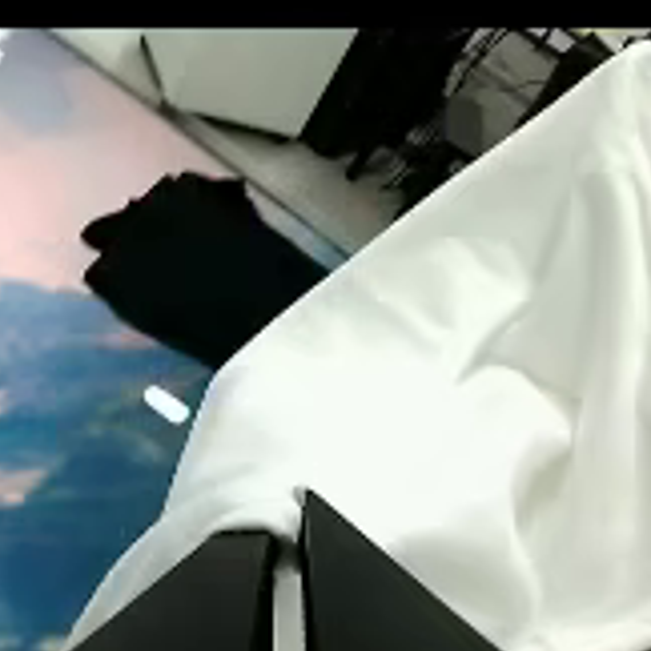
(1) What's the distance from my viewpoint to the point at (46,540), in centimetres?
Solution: 72.2 cm
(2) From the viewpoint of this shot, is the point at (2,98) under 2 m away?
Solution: yes
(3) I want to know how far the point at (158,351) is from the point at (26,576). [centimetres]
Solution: 28.4 cm
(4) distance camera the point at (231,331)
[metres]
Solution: 0.927 m
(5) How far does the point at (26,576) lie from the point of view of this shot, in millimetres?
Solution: 692 mm
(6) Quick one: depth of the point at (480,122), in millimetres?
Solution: 1959 mm
